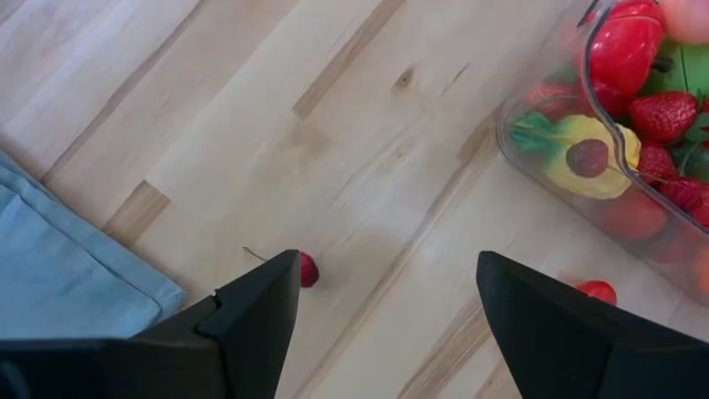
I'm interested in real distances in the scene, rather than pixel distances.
The segment joining pixel (246,304) and pixel (111,40) has a length of 25.1 cm.
The segment joining pixel (104,283) and pixel (638,109) has a length of 34.8 cm.
The segment joining pixel (461,181) and pixel (277,114) has a length of 13.4 cm.
Pixel (277,114) is at a depth of 24.1 cm.
Of pixel (685,23) and pixel (246,304), the more remote from the camera is pixel (685,23).
Looking through the camera, pixel (111,40) is about 23.4 cm away.
